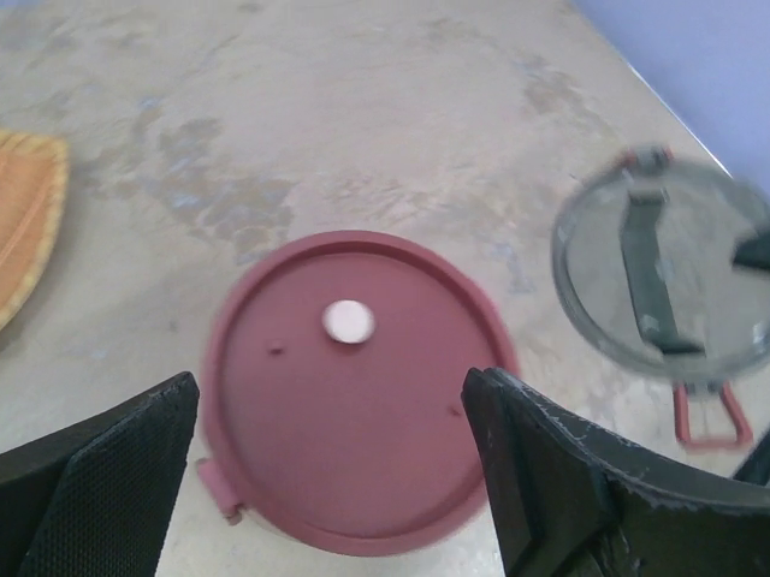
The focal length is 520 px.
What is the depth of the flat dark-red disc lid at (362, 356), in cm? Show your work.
Real span ≈ 14.5 cm
Edges: (314, 546), (394, 236)
Apparent span = √((394 - 314)² + (546 - 236)²) = 320 px
Depth = focal length × real span / apparent span = 520 × 14.5 / 320 = 23.6 cm
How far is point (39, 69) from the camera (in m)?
0.437
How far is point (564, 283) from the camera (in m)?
0.323
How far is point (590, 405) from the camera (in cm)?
45.2
